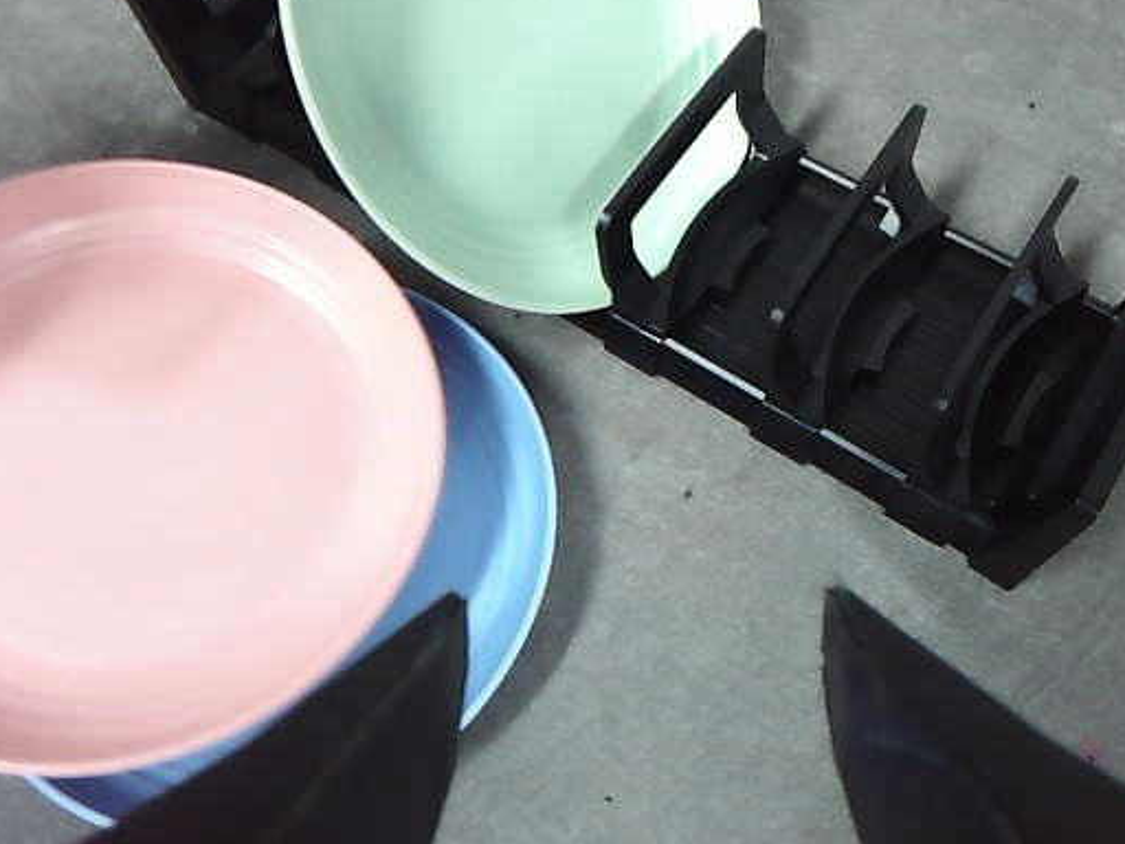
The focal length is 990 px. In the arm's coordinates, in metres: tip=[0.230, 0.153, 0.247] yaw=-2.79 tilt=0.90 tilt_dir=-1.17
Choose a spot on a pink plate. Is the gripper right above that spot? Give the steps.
Pink plate: at (185, 431)
Going straight down, the gripper lands at: (679, 832)
Gap right in the image ≈ -0.158 m
Gap up in the image ≈ 0.113 m
Image right, in the arm's axes = (cos(yaw), sin(yaw)) = (cos(-2.79), sin(-2.79)) = (-0.939, -0.344)
Image up, in the arm's axes = (-sin(yaw), cos(yaw)) = (0.344, -0.939)
Move = gap right × image right + gap up × image up = -0.158 × (-0.939, -0.344) + 0.113 × (0.344, -0.939) = (0.187, -0.052) m
New position = tip + move = (0.230, 0.153) + (0.187, -0.052) = (0.417, 0.101) m
Length of the move = √(0.187² + (-0.052)²) = 0.194 m
Lined up (within 0.02 m)? 0.194 ≥ 0.02, so no
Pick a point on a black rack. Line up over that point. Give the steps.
Black rack: at (926, 365)
Going straight down, the gripper lands at: (679, 832)
Gap right in the image ≈ 0.097 m
Gap up in the image ≈ 0.164 m
Image right, in the arm's axes = (cos(yaw), sin(yaw)) = (cos(-2.79), sin(-2.79)) = (-0.939, -0.344)
Image up, in the arm's axes = (-sin(yaw), cos(yaw)) = (0.344, -0.939)
Move = gap right × image right + gap up × image up = 0.097 × (-0.939, -0.344) + 0.164 × (0.344, -0.939) = (-0.035, -0.187) m
New position = tip + move = (0.230, 0.153) + (-0.035, -0.187) = (0.195, -0.034) m
Length of the move = √((-0.035)² + (-0.187)²) = 0.190 m
Lined up already (within 0.02 m)? 0.190 ≥ 0.02, so no
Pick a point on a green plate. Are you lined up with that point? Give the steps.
Green plate: at (502, 25)
Going straight down, the gripper lands at: (679, 832)
Gap right in the image ≈ -0.059 m
Gap up in the image ≈ 0.258 m
Image right, in the arm's axes = (cos(yaw), sin(yaw)) = (cos(-2.79), sin(-2.79)) = (-0.939, -0.344)
Image up, in the arm's axes = (-sin(yaw), cos(yaw)) = (0.344, -0.939)
Move = gap right × image right + gap up × image up = -0.059 × (-0.939, -0.344) + 0.258 × (0.344, -0.939) = (0.144, -0.222) m
New position = tip + move = (0.230, 0.153) + (0.144, -0.222) = (0.374, -0.069) m
Length of the move = √(0.144² + (-0.222)²) = 0.265 m
Lined up (within 0.02 m)? 0.265 ≥ 0.02, so no
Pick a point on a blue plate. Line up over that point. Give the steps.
Blue plate: at (486, 552)
Going straight down, the gripper lands at: (679, 832)
Gap right in the image ≈ -0.066 m
Gap up in the image ≈ 0.089 m
Image right, in the arm's axes = (cos(yaw), sin(yaw)) = (cos(-2.79), sin(-2.79)) = (-0.939, -0.344)
Image up, in the arm's axes = (-sin(yaw), cos(yaw)) = (0.344, -0.939)
Move = gap right × image right + gap up × image up = -0.066 × (-0.939, -0.344) + 0.089 × (0.344, -0.939) = (0.093, -0.061) m
New position = tip + move = (0.230, 0.153) + (0.093, -0.061) = (0.323, 0.092) m
Length of the move = √(0.093² + (-0.061)²) = 0.111 m
Lined up already (within 0.02 m)? 0.111 ≥ 0.02, so no
